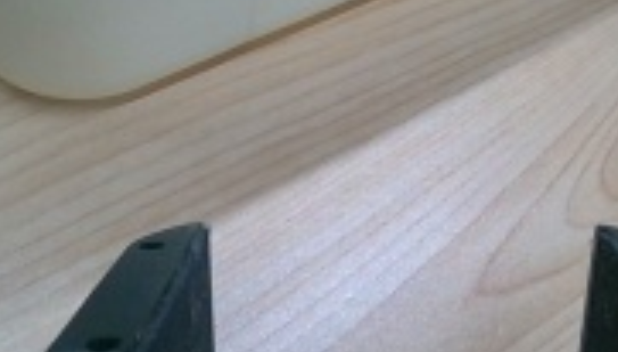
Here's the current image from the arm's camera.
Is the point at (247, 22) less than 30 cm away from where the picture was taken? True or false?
true

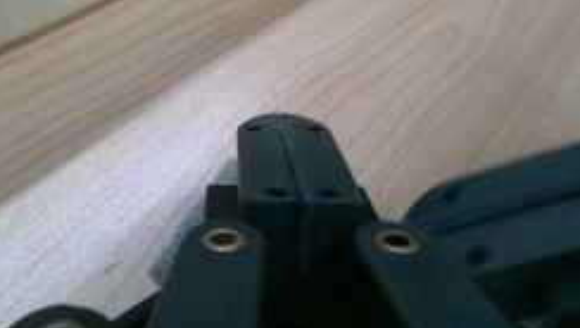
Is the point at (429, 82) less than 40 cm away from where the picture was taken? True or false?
true

